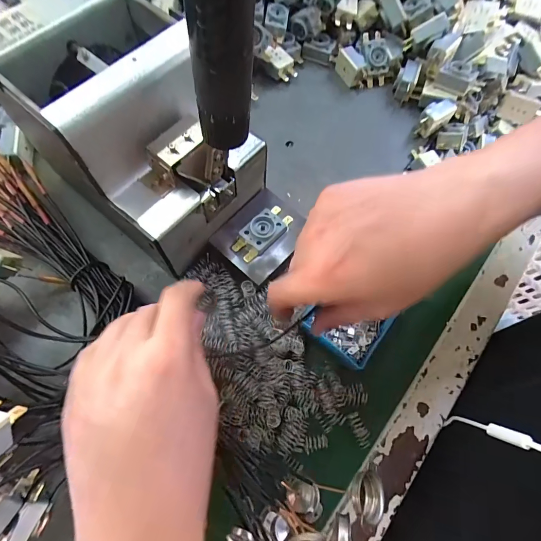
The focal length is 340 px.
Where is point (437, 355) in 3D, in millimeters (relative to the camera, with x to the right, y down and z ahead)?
(163, 83, 342)

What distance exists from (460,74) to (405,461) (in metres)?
0.403

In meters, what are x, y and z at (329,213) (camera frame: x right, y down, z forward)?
(0.034, -0.033, 0.199)

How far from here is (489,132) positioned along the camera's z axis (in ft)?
1.414

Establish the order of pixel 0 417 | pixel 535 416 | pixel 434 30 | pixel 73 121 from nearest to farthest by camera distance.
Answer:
pixel 0 417 < pixel 73 121 < pixel 535 416 < pixel 434 30

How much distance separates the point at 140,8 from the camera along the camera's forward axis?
258mm

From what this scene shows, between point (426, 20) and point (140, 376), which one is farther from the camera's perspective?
point (426, 20)

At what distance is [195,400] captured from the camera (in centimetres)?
17.7

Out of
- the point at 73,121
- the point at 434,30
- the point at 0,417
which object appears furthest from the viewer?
the point at 434,30

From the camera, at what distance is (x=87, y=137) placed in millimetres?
217

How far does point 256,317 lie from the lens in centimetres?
30.2

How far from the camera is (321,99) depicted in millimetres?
407

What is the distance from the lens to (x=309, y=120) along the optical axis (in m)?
0.398

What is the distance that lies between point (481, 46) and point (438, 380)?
404 mm

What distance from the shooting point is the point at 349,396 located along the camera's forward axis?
1.046 ft

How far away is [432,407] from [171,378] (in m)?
0.259

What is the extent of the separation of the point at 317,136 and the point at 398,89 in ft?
0.369

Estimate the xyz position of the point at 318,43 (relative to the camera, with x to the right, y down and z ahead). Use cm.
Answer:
(5.8, -27.8, 42.0)

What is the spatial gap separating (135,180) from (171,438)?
19.2 centimetres

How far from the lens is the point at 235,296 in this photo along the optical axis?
31.0 cm

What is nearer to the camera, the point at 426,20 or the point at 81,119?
the point at 81,119

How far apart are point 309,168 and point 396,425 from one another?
0.893ft

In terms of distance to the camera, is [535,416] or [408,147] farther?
[408,147]
